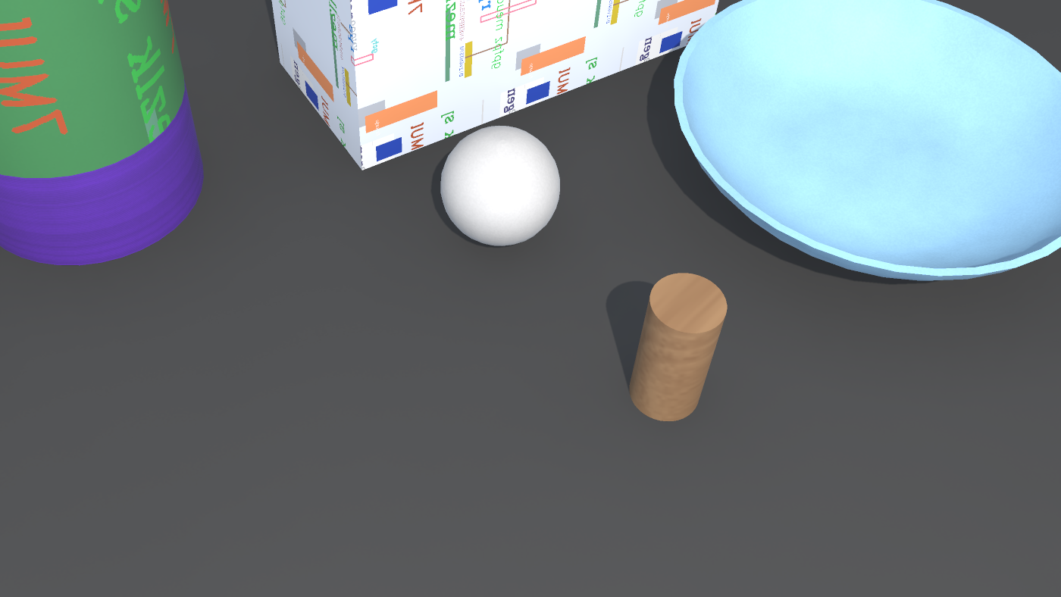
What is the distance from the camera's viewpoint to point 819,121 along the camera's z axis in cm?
43.6

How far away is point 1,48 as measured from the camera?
305mm

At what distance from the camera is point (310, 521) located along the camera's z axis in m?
0.320

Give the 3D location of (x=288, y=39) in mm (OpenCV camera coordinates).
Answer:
(-89, -95, 422)

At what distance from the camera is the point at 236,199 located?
15.61 inches

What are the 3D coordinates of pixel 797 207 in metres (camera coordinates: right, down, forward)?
(0.095, -0.032, 0.406)

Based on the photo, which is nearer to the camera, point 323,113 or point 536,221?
point 536,221

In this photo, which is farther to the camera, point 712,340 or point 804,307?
point 804,307

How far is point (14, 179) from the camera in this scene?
0.343 m

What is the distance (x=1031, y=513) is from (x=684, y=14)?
0.226 m

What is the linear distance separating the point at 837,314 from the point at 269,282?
188 mm

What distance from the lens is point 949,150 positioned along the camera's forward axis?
0.430 meters

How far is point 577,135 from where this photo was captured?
428 mm

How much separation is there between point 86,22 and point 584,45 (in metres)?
0.185

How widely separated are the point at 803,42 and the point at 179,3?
0.821ft

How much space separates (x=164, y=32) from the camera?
1.129 feet

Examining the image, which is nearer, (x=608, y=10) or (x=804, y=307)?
(x=804, y=307)
